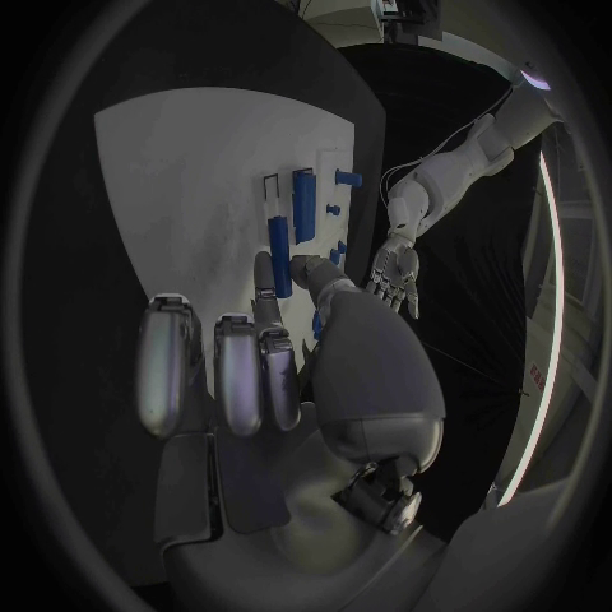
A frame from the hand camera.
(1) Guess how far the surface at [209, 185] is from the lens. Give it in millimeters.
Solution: ~107 millimetres.
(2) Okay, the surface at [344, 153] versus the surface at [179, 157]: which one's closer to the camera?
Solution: The surface at [179, 157].
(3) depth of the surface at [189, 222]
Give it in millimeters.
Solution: ~103 millimetres.
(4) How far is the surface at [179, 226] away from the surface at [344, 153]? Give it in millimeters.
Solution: ~291 millimetres.
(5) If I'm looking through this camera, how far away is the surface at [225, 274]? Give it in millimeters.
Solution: ~146 millimetres.
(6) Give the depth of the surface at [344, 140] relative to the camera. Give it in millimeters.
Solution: ~253 millimetres.
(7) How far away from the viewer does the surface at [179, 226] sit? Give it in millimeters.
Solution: ~97 millimetres.
